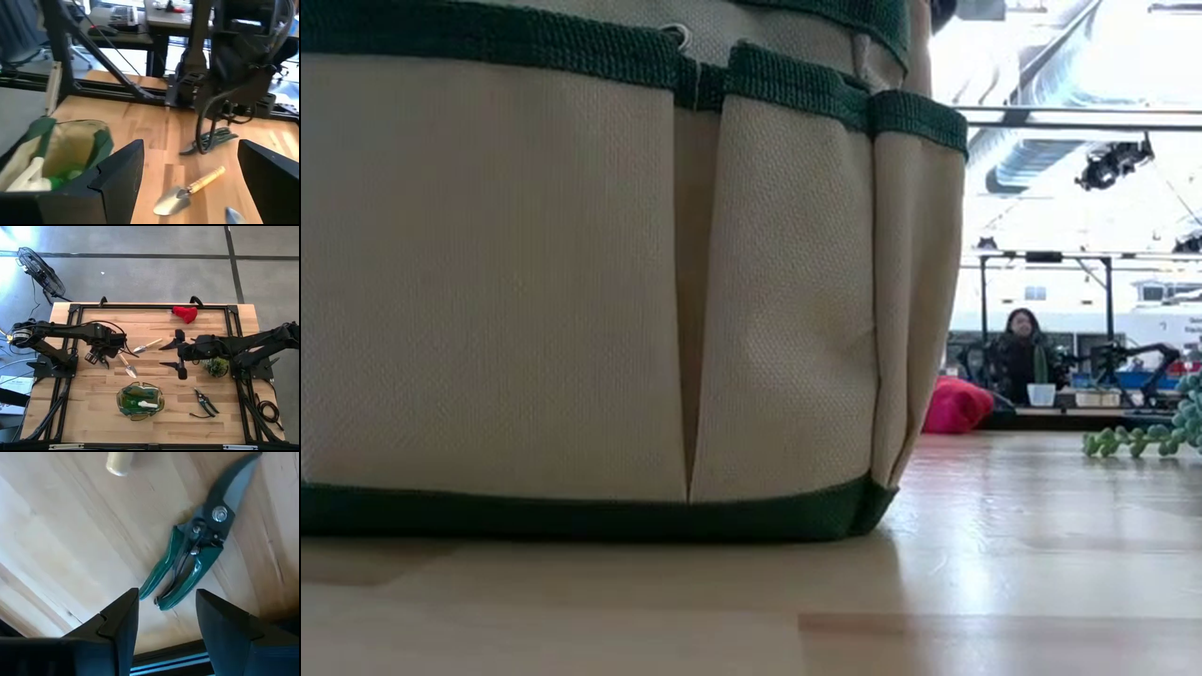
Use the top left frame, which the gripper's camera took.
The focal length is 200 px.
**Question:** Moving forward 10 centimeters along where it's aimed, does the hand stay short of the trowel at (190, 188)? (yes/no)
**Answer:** Yes.

